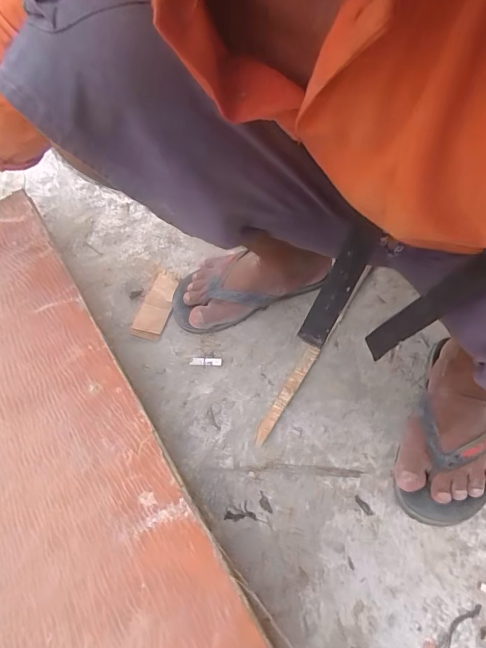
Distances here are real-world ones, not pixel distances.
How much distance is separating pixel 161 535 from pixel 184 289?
1.066ft

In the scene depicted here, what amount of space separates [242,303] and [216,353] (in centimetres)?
7.4

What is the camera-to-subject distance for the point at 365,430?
0.510 meters

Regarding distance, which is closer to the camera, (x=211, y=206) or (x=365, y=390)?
(x=211, y=206)

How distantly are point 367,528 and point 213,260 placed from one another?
39.2 centimetres

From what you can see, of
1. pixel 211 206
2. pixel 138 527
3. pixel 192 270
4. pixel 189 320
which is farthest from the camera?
pixel 192 270

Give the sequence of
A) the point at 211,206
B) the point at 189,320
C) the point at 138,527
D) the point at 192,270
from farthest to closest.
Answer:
the point at 192,270 > the point at 189,320 > the point at 138,527 > the point at 211,206

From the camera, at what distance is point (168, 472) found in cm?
39.8

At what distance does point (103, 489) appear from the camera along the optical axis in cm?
39.7

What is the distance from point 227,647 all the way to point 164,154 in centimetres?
36.5

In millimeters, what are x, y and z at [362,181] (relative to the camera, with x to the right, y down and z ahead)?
(65, -77, 234)

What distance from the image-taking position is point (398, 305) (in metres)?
0.630

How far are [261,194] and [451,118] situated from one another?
0.182 metres

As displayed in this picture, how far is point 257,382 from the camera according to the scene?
545mm

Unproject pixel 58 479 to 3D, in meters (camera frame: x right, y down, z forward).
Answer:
(-0.174, 0.147, 0.403)

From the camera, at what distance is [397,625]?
1.325 feet

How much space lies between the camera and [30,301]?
0.506 metres

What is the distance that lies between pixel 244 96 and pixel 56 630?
41.5 cm

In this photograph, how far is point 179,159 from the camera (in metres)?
0.279

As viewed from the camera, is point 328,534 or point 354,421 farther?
point 354,421

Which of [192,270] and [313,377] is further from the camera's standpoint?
[192,270]

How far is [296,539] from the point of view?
44.5 cm

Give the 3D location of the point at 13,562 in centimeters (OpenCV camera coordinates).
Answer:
(-19.9, 20.7, 37.0)
